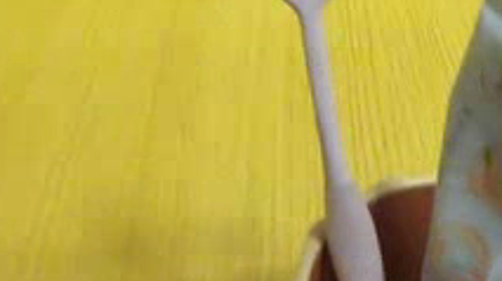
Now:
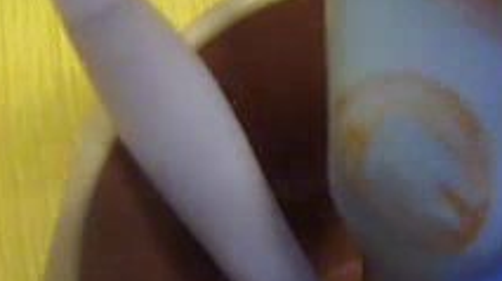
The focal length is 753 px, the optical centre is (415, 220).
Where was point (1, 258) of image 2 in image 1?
hidden
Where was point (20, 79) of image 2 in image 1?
hidden
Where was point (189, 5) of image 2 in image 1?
out of view
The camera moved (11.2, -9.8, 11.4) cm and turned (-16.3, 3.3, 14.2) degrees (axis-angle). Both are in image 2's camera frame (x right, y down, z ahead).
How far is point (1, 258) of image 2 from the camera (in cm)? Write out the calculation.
Match in image 1: hidden, so can't triangulate
Depth by eye ≈ 18.0 cm
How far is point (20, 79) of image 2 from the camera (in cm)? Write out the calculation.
Match in image 1: hidden, so can't triangulate
Depth by eye ≈ 20.4 cm
